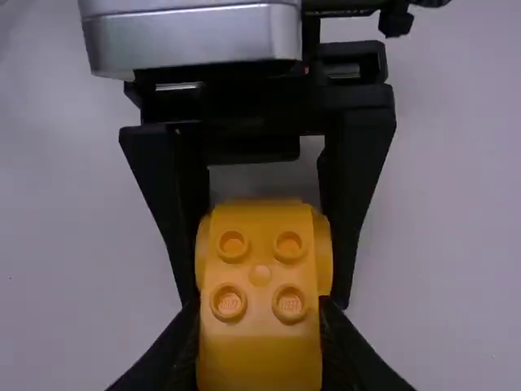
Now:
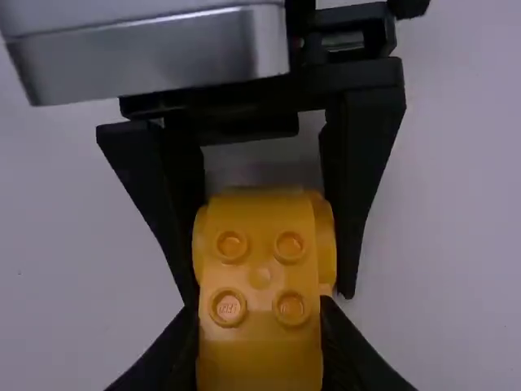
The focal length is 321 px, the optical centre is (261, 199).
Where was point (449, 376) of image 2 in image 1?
out of view
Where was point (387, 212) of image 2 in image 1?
[368, 245]
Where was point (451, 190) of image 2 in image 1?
[427, 229]
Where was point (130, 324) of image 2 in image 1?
[110, 340]
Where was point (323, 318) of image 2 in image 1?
on the gripper
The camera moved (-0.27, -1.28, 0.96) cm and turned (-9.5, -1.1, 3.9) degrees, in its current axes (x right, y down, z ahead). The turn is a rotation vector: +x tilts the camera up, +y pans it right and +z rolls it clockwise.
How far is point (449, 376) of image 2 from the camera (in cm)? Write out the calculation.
Match in image 1: out of view, so can't triangulate
Depth by eye ≈ 11.8 cm
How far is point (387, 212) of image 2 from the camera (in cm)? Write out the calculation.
Match in image 1: (368, 245)
Lens distortion: small
With the camera's turn undone = (368, 245) rotated by (9.5, 1.1, -3.9) degrees = (375, 184)
Parallax in y = 184 - 212 = -28 px
Pixels from centre = 184 - 199 = -15 px
Depth = (focal length × move down - pixels from centre × move ahead) / parallax = (321 × (-1.28) - (-15) × 0.96) / (-28) = (-410.88 - (-14.4)) / (-28) = -396.48 / (-28) = 14.2 cm
